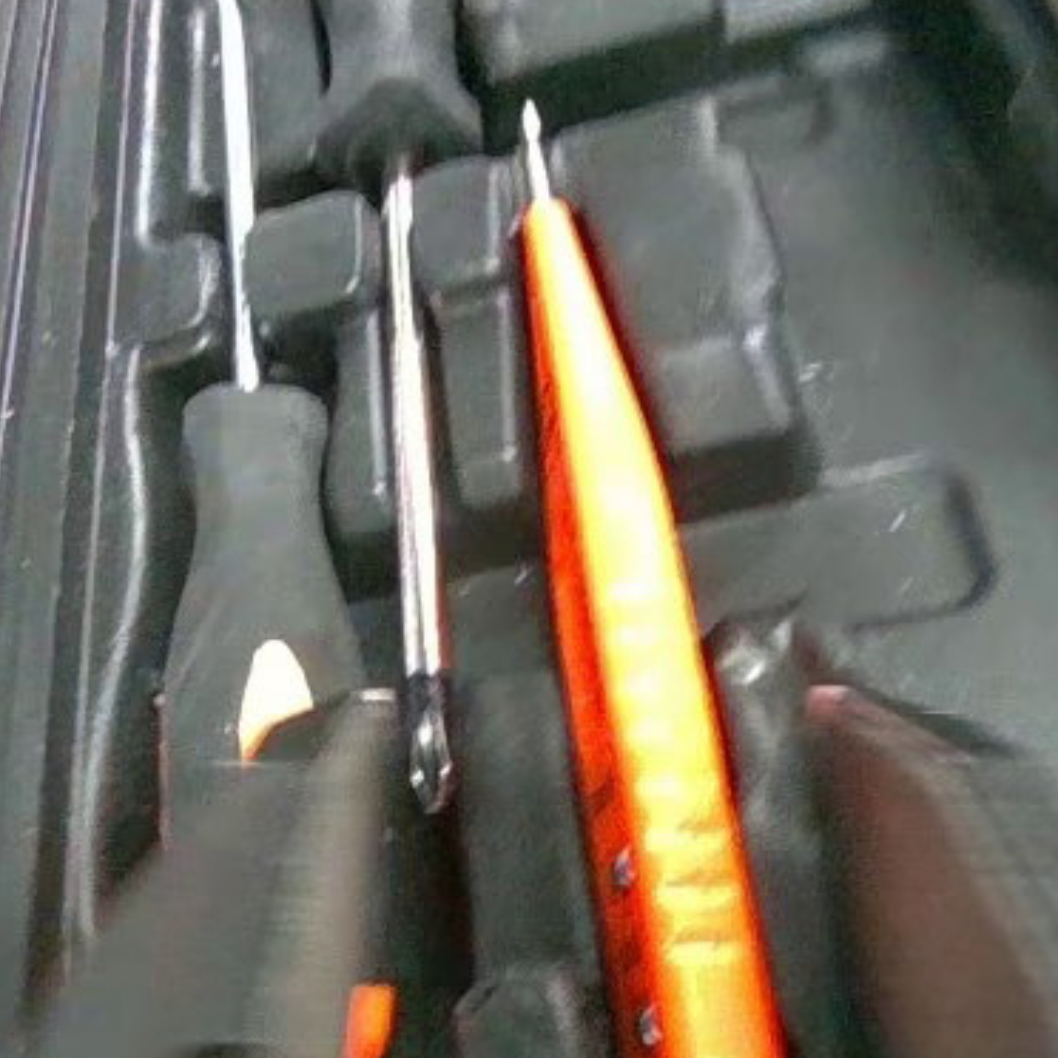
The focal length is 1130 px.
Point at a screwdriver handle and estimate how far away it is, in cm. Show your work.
Pixel: (265, 632)
Edge pixels: (183, 594), (342, 594)
Size in the image = 342 - 183 = 159 px
Physical size ≈ 1.7 cm
Depth = focal length · physical size / size in the image = 1130 · 1.7 / 159 = 12.1 cm
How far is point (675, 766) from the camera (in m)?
0.10
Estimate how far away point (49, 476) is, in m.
0.12
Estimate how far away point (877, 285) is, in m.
0.13
